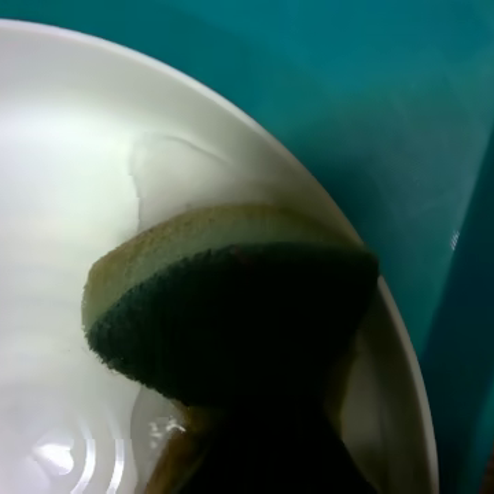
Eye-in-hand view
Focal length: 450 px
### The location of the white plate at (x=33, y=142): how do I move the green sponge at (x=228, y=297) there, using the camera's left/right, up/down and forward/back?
4.6 centimetres left, 3.4 centimetres up, 1.4 centimetres forward.

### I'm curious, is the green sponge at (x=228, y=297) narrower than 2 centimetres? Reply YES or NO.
NO.

